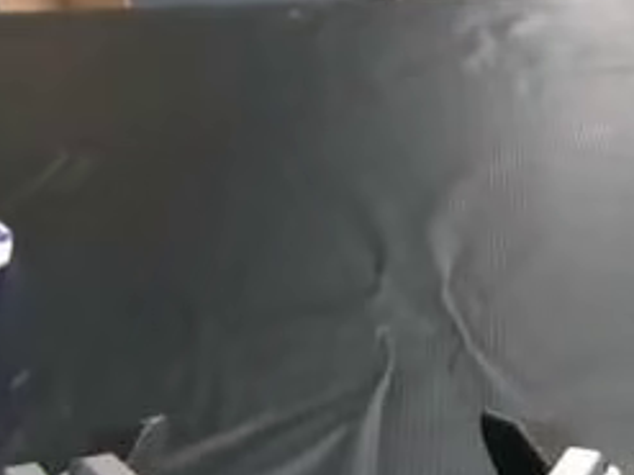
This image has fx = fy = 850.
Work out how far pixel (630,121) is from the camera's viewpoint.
around 434 mm
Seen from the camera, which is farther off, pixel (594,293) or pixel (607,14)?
pixel (607,14)
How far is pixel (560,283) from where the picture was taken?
around 339 mm
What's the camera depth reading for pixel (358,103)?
around 481 mm
